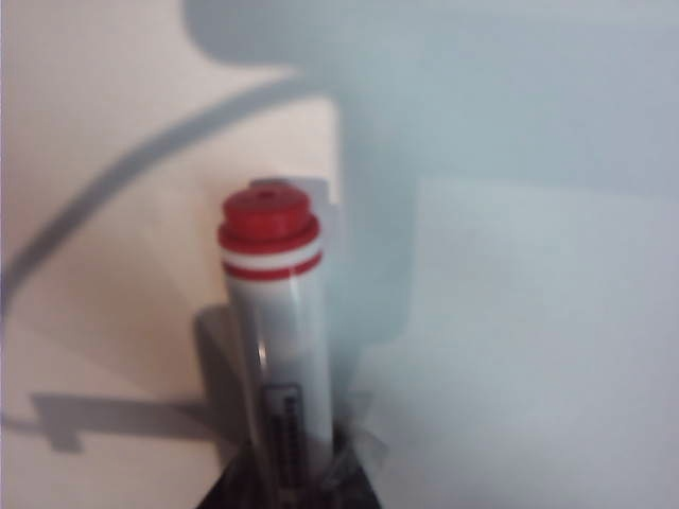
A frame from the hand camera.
Query: From the surface at (533, 385), how far is the red marker seen at (278, 351)?
1. 0.088 meters 2. 0.052 meters
Result: 2. 0.052 meters
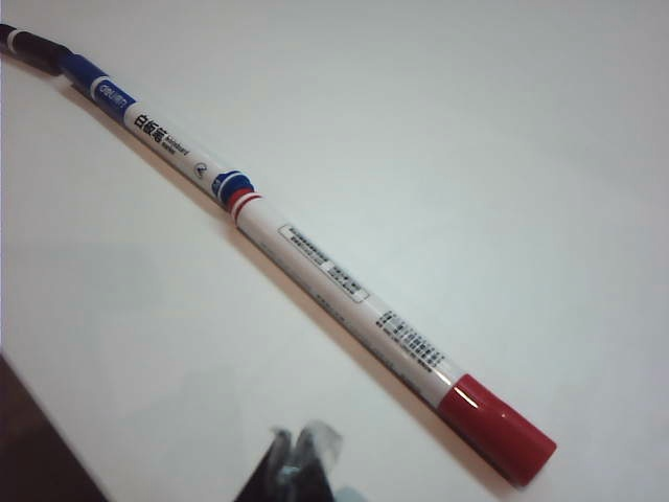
Query: From the surface at (185, 388), how far is the blue marker seen at (157, 132)?
1. 0.121 meters 2. 0.085 meters
Result: 1. 0.121 meters
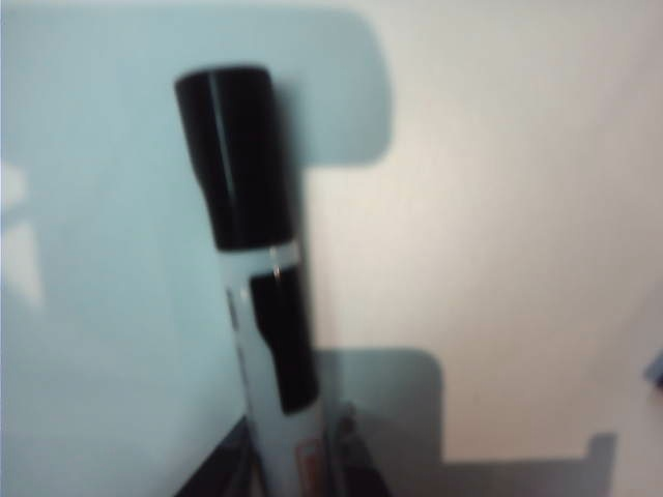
Query: From the black marker seen at (254, 260), how far is the surface at (114, 413)?
1. 0.112 meters 2. 0.051 meters 3. 0.165 meters 4. 0.075 meters
Result: 2. 0.051 meters
